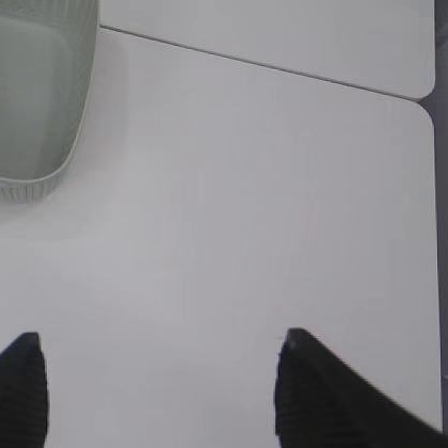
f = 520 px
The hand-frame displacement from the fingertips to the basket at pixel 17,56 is 0.126 m to the left, 0.022 m up and 0.425 m forward.
